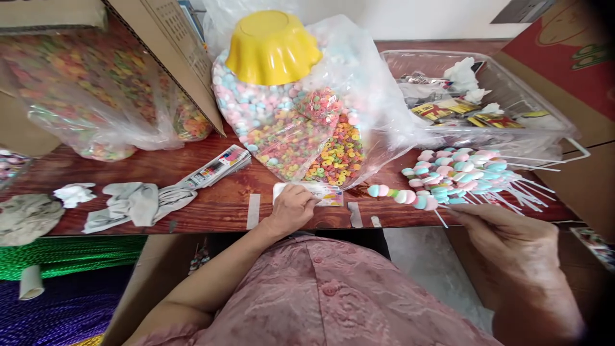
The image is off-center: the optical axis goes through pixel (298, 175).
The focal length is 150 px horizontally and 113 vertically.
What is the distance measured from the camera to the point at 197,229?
32.6 cm

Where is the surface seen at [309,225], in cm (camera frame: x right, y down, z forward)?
(2.3, 14.5, 32.6)

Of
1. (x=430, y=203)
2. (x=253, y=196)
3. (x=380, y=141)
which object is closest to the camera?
(x=430, y=203)

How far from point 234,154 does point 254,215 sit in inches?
8.23

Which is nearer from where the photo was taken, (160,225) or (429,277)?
(160,225)

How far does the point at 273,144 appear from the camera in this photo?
0.398 m

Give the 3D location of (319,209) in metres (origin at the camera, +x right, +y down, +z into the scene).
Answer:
(0.049, 0.105, 0.345)

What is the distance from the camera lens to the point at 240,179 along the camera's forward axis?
0.385 m

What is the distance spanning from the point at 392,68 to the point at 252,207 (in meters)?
0.730

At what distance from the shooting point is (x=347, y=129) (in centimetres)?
38.9

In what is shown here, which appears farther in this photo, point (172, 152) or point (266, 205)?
point (172, 152)

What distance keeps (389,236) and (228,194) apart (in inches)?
37.63

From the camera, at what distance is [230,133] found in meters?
0.461

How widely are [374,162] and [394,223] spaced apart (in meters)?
0.183

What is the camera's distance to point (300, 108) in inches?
14.81

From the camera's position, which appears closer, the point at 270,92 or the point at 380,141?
the point at 380,141

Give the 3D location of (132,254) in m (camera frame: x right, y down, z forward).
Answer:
(-0.786, 0.503, 0.714)

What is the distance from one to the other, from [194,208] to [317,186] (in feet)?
0.965

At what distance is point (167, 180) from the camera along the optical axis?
38.4 centimetres

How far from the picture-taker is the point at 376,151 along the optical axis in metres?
0.329

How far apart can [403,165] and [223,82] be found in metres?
0.573

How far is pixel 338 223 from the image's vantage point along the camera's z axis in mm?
331

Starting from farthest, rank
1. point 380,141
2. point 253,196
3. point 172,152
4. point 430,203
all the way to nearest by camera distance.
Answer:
1. point 172,152
2. point 253,196
3. point 380,141
4. point 430,203
